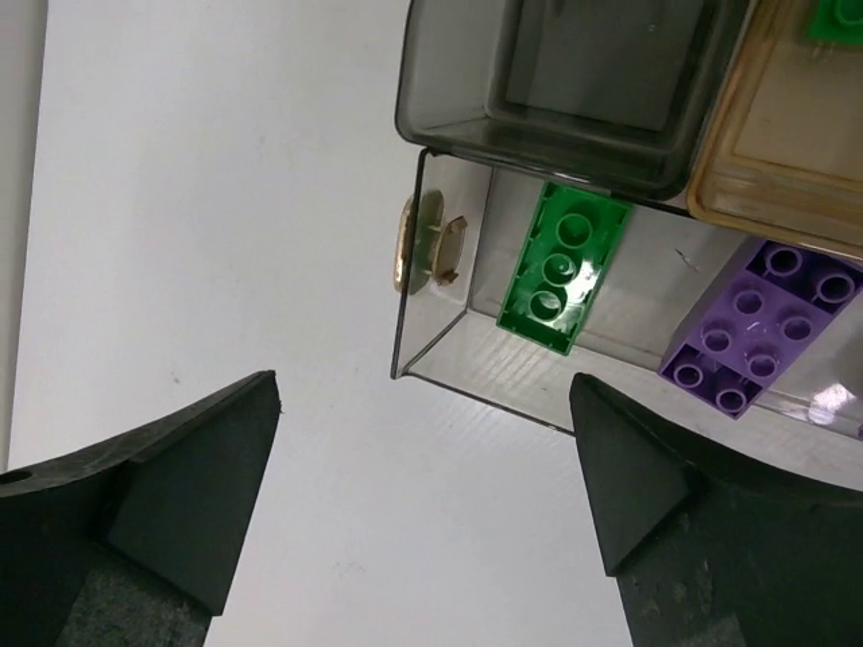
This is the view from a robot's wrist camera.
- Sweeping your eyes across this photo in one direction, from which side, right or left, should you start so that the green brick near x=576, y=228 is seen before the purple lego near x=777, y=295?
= left
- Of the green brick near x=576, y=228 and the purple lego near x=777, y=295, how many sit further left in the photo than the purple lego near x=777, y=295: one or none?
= one
